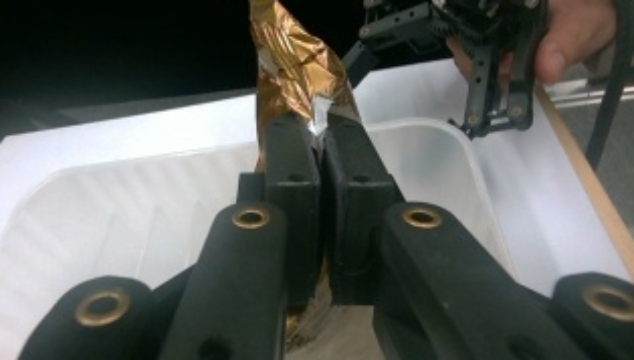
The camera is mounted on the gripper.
[request] Which sits closer to the camera, the point at (473, 278) or the point at (146, 241), in this frame?
[reply] The point at (473, 278)
[request] how far apart the point at (358, 148) and the point at (67, 164)
I need it in mm.
[reply] 387 millimeters
[request] Tell me how far into the scene the point at (445, 267) sits, measured from the camera. I need it in mm.
[reply] 65 millimeters
[request] Tell me the distance from the viewpoint to the point at (5, 134). I need it in mm.
[reply] 1312 millimeters
[request] Depth check: which is nearer the camera, the point at (15, 215) or the point at (67, 164)?
[reply] The point at (15, 215)
[request] Along the viewing direction, how far away is the point at (358, 148)? I need it in mm.
[reply] 98 millimeters
[request] How far would I have to move to get from the point at (146, 241) to the point at (5, 134) in a straight line? I need it in mm.
[reply] 1380 millimeters
